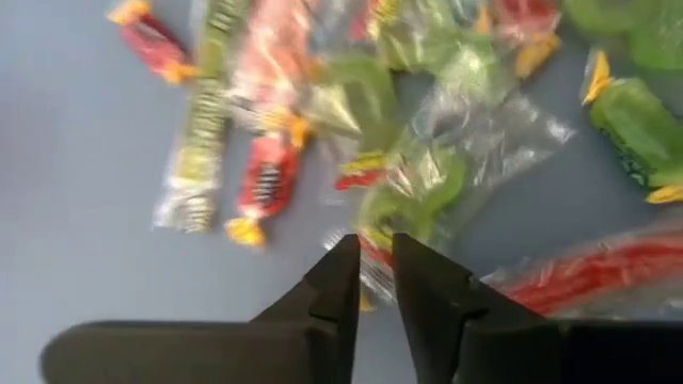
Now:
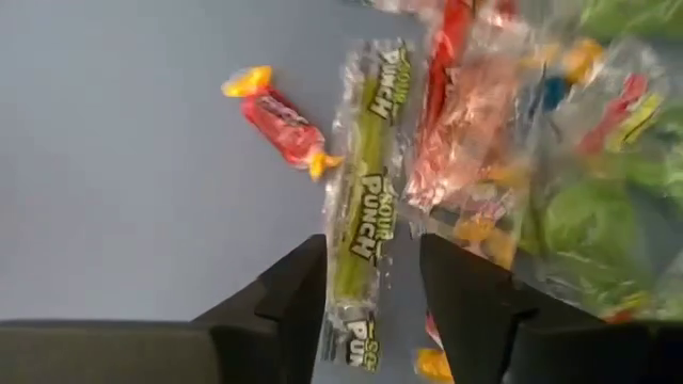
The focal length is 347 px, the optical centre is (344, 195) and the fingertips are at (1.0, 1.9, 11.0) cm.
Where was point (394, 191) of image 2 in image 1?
[222, 89]
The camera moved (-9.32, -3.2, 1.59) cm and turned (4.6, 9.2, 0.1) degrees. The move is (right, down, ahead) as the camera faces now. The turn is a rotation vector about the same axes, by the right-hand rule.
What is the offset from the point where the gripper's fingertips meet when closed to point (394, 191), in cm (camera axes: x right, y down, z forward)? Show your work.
Same point in image 1: (222, 89)
Lens distortion: small
With the camera's turn undone = (222, 89) rotated by (-4.6, -9.2, -0.1) degrees = (158, 113)
Disparity in x = 158 − 394 = -236 px
Pixels from centre = 158 − 344 = -186 px
Depth = (focal length × move right − pixels from centre × move ahead) ÷ disparity = (347 × (-9.32) − (-186) × 1.59) ÷ (-236) = (-3234.04 − (-295.74)) ÷ (-236) = -2938.3 ÷ (-236) = 12.5 cm
Right of the camera = (x − centre x) × depth ÷ focal length = (394 − 344) × 12.5 ÷ 347 = 1.8 cm
Down from the camera = (y − centre y) × depth ÷ focal length = (191 − 195) × 12.5 ÷ 347 = -0.1 cm
From the fingertips = (right, down, depth) − fingertips = (1.8, -0.1, 12.5) − (1.0, 1.9, 11.0) = (0.8, -2.0, 1.5) cm
Is that point where the fingertips would close? no
